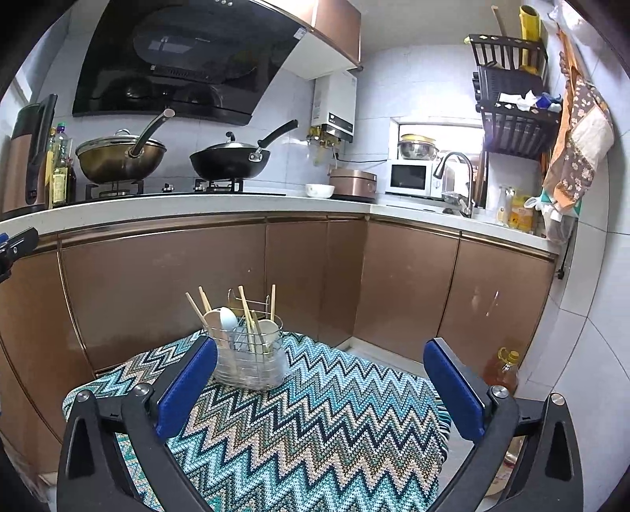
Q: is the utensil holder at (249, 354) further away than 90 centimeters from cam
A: nope
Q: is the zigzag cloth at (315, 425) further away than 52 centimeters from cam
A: nope
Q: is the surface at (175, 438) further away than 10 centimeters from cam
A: yep
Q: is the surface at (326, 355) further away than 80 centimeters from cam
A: nope
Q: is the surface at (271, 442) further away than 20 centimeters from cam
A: yep
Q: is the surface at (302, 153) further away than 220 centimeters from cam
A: nope
